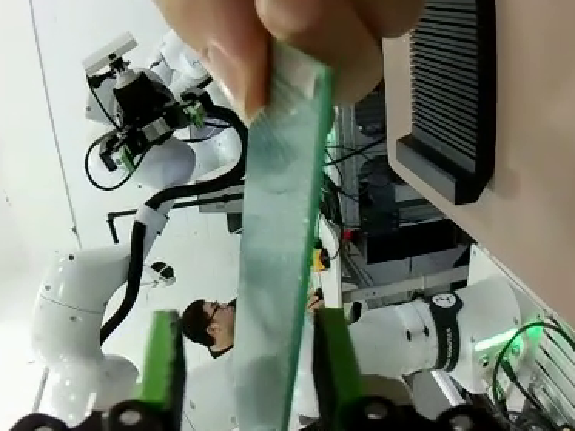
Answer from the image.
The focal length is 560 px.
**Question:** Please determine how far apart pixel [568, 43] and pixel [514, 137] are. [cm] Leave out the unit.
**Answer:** 13.5

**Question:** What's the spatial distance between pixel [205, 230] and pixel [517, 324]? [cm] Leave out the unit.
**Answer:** 419.4

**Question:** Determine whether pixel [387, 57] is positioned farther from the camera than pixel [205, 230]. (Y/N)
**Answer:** N

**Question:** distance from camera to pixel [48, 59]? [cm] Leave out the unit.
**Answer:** 424.3

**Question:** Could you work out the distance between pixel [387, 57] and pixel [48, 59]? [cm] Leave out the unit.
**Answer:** 416.2

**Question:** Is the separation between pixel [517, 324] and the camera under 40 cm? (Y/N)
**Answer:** N

